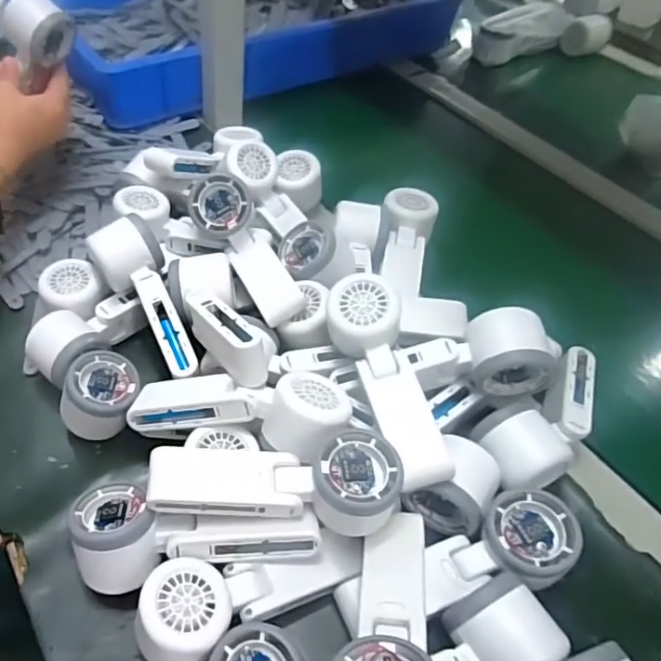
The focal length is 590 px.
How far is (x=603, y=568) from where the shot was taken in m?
0.458

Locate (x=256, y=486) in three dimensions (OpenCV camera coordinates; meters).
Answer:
(-0.053, 0.105, 0.393)

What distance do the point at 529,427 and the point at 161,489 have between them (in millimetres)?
282

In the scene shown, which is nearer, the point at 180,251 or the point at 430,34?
the point at 180,251

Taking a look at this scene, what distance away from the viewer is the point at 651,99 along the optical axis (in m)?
0.827

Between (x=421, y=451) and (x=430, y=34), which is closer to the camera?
(x=421, y=451)

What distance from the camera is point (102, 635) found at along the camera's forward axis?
1.230ft

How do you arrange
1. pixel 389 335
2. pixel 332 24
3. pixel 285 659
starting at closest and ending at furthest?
1. pixel 285 659
2. pixel 389 335
3. pixel 332 24

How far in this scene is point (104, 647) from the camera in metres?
0.371

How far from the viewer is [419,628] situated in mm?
358

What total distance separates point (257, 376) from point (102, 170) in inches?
15.31

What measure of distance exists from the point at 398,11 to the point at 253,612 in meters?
0.829

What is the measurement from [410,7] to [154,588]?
85.1 centimetres

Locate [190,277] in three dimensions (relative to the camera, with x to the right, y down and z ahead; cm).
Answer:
(-12.4, -4.6, 49.3)

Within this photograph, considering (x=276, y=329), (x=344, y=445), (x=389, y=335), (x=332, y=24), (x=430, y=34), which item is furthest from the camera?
(x=430, y=34)

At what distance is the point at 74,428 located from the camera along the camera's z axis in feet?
1.466

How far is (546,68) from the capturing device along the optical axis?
3.568 feet

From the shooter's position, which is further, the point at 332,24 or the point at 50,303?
the point at 332,24

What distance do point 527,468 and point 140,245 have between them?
13.88 inches

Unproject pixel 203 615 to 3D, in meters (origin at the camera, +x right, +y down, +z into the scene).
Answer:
(-0.080, 0.174, 0.352)

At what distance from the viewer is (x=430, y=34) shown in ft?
3.104

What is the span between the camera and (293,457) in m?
0.410

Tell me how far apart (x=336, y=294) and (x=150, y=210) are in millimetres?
225
